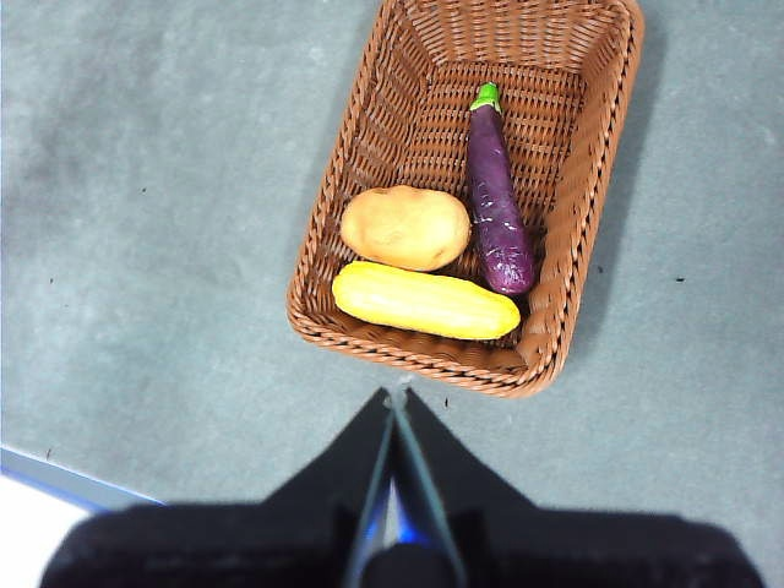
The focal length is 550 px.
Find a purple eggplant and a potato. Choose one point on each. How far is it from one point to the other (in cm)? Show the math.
Purple eggplant: pixel (497, 206), depth ≈ 37.3 cm
Potato: pixel (407, 227), depth ≈ 36.7 cm
Gap in the image plane ≈ 6.3 cm
Depth gap = 37.3 - 36.7 = 0.6 cm
Distance = sqrt(gap in the image plane^2 + depth gap^2) = sqrt(6.3^2 + 0.6^2) = 6.3 cm
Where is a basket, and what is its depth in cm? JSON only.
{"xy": [577, 196], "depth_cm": 36.6}
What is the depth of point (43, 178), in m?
0.539
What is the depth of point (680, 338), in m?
0.381
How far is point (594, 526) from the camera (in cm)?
5.6
